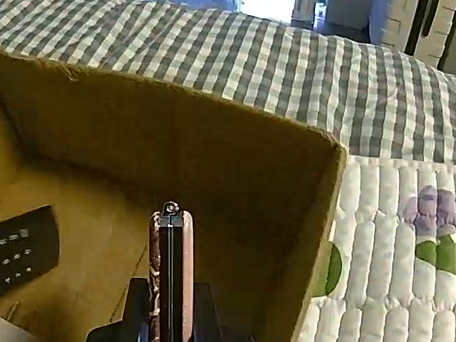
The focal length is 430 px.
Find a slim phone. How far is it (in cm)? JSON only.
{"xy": [170, 313], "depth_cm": 9.5}
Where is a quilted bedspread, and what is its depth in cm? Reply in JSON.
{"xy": [446, 306], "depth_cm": 20.5}
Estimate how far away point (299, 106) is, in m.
0.342
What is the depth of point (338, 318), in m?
0.238
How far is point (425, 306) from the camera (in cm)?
21.2
